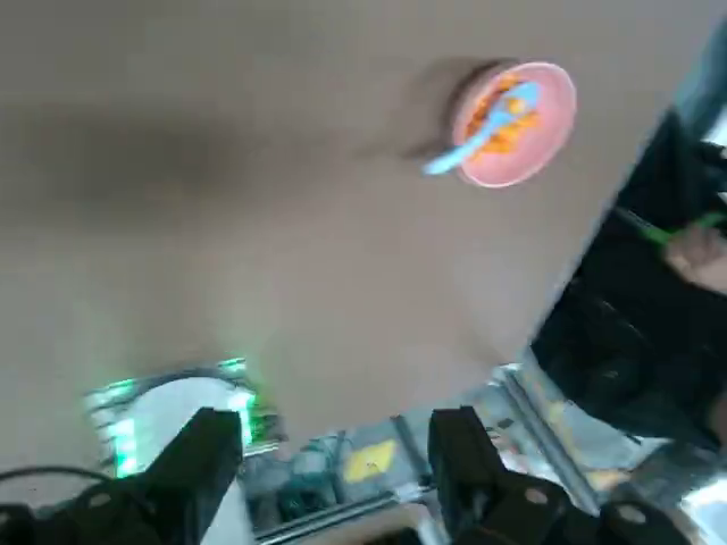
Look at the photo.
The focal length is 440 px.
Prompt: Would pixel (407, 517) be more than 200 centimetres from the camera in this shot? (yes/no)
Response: no

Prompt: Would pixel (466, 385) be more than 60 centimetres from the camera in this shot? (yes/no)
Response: yes

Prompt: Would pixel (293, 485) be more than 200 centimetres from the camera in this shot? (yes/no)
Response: yes

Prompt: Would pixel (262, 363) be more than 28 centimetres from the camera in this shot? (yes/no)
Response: yes

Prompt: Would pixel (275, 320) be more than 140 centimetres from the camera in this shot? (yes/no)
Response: no

